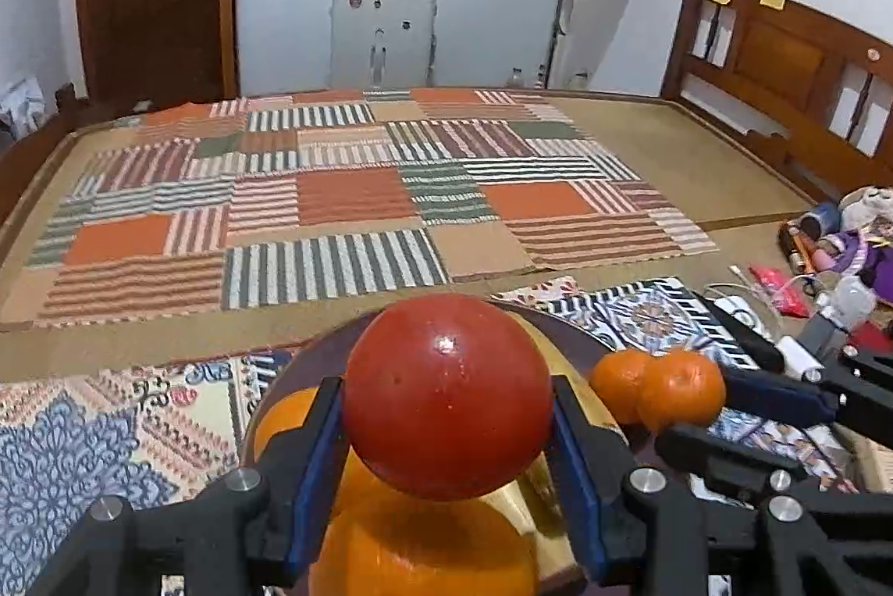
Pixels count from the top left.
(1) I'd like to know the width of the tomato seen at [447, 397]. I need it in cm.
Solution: I'd say 4.4 centimeters.
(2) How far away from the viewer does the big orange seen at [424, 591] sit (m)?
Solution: I'd estimate 0.097 meters.
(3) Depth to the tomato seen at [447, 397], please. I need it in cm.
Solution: 8.8 centimeters, roughly.
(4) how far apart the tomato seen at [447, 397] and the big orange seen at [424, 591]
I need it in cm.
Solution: About 5.5 centimeters apart.
